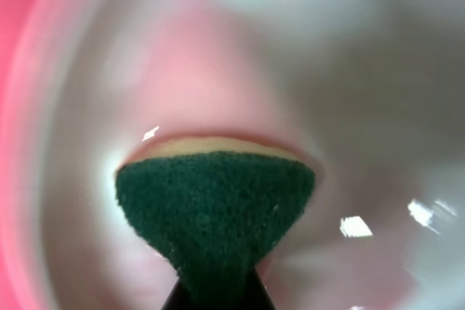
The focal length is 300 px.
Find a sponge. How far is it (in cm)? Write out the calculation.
Location: (215, 191)
Opposite edges: (141, 153), (272, 249)
Apparent size = sqrt((272 - 141)^2 + (249 - 153)^2) = 162 px
Real size: about 4.1 cm
Depth = focal length * real size / apparent size = 300 * 4.1 / 162 = 7.6 cm
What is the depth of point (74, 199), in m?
0.078
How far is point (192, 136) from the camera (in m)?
0.079
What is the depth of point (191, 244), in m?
0.072
